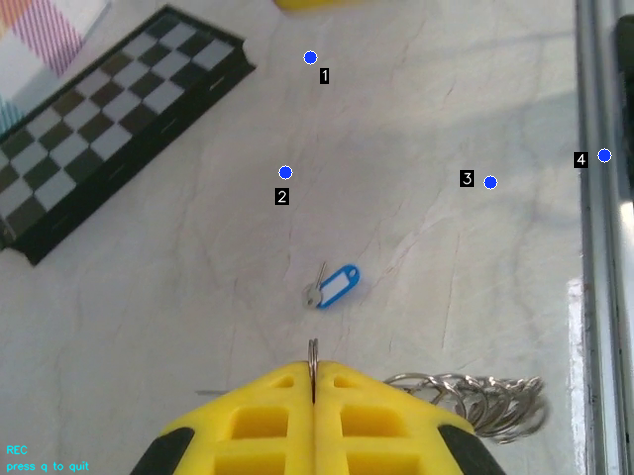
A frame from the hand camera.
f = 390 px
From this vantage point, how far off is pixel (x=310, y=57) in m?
About 0.486 m from the camera.

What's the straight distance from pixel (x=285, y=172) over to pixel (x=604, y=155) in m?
Looks like 0.290 m.

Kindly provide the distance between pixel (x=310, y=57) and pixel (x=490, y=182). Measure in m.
Approximately 0.277 m.

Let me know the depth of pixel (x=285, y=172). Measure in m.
It's 0.407 m away.

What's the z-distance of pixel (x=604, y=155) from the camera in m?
Pixel (x=604, y=155) sits about 0.333 m away.

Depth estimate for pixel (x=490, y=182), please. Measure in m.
0.347 m.

